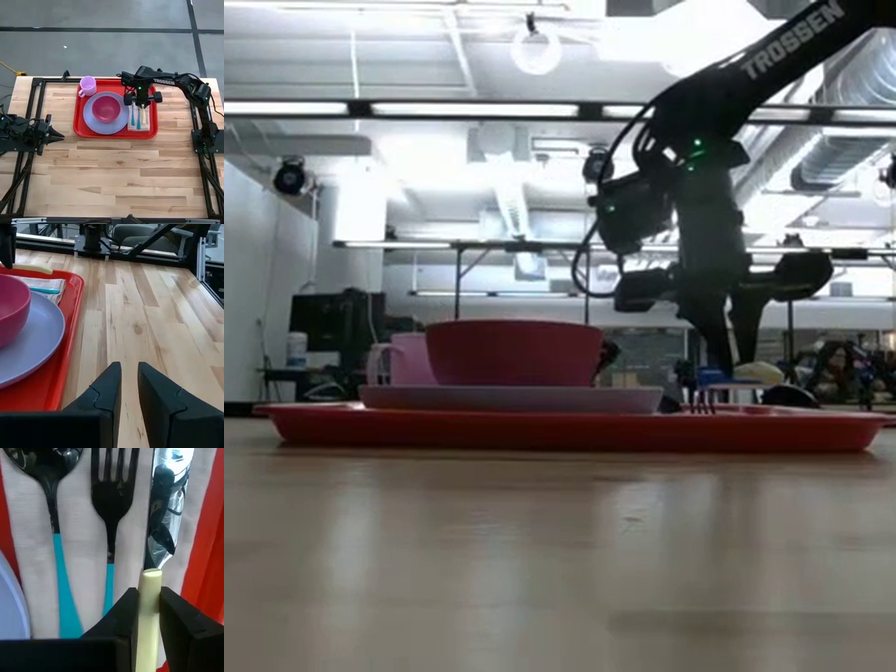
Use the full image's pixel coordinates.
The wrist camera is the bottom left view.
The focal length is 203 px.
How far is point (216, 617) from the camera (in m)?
0.17
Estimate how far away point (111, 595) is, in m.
0.16
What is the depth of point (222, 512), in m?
0.14
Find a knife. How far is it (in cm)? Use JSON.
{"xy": [164, 510], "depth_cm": 12.9}
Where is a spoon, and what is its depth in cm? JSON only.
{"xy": [46, 485], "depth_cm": 11.7}
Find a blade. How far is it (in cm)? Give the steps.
Position in the image: (160, 541)
Edges: (149, 506), (182, 510)
Size in pixels = √((182 - 149)² + (510 - 506)²) = 33 px
Actual size ≈ 2.2 cm
Depth = focal length · actual size / size in pixels = 203 · 2.2 / 33 = 13.5 cm
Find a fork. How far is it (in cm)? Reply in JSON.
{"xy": [113, 491], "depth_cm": 12.5}
